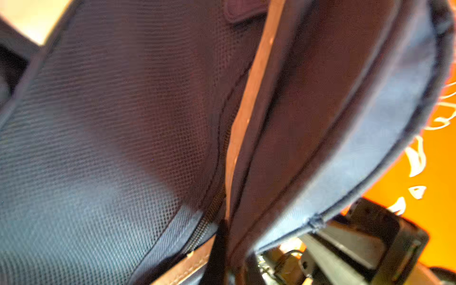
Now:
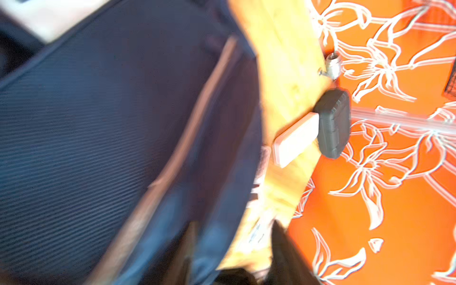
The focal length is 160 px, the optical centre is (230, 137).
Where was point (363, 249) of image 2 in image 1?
[401, 197]
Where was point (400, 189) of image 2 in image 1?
[447, 129]
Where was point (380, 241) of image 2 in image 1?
[423, 187]
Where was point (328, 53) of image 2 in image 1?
out of view
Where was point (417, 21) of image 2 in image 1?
out of view
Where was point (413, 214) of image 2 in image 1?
out of view
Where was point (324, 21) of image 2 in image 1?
out of view
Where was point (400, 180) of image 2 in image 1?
[447, 119]
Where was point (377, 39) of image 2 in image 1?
out of view
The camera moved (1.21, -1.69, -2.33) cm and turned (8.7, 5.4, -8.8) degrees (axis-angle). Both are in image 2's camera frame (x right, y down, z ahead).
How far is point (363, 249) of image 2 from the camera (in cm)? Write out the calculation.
Same point in image 1: (401, 197)
Lens distortion: small, but non-square pixels can throw off triangulation
Estimated depth ≈ 57.5 cm
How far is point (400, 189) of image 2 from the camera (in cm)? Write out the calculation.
Same point in image 1: (447, 129)
Lens distortion: small
With the camera's turn undone = (447, 129) rotated by (-8.7, -5.4, 8.8) degrees = (409, 182)
Parallax in x = 409 − 400 = 9 px, too small to triangulate
Estimated depth ≈ 56.9 cm
